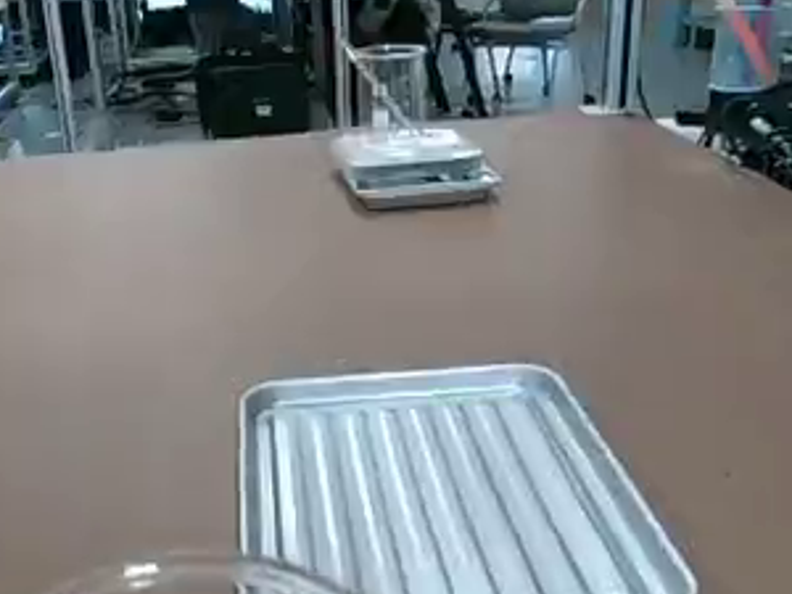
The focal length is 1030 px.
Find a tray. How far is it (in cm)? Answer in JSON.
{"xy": [463, 497], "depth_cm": 52.1}
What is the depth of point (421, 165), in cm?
105.4
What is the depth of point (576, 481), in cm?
52.7
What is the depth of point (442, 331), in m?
0.739
